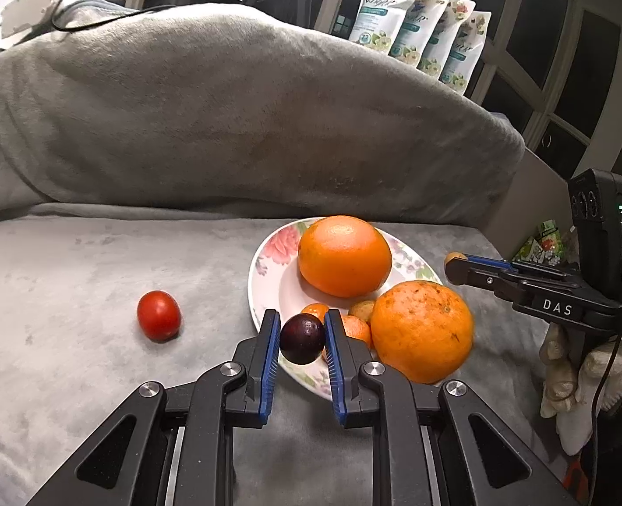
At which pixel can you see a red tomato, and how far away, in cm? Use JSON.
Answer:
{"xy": [159, 315], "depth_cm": 14.9}

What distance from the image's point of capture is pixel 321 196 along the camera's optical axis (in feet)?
0.97

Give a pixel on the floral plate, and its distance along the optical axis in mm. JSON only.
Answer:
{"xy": [269, 281], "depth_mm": 197}

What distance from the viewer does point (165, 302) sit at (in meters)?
0.15

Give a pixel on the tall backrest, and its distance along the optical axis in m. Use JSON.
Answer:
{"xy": [220, 110], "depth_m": 0.188}

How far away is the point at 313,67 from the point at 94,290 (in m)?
0.26

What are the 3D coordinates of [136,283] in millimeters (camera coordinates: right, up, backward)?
(-138, -25, -181)

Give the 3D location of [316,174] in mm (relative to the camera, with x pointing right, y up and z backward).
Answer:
(5, 80, -269)

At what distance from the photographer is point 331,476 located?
0.404 feet

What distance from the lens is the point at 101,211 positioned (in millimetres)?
215

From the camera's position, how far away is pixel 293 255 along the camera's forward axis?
9.02 inches

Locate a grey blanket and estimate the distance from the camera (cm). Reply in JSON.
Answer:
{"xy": [89, 272], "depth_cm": 16.9}

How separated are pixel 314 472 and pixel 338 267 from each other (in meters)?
0.14

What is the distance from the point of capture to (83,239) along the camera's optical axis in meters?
0.19

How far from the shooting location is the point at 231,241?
244 mm

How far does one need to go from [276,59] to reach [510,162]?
394 millimetres

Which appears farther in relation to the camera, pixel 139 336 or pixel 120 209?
pixel 120 209

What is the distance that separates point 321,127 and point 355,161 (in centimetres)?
6.0

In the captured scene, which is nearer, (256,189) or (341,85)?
(341,85)

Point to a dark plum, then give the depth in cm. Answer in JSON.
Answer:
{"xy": [302, 338], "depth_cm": 10.9}

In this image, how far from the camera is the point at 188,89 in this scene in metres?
0.17

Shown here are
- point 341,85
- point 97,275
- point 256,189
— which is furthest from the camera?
point 256,189
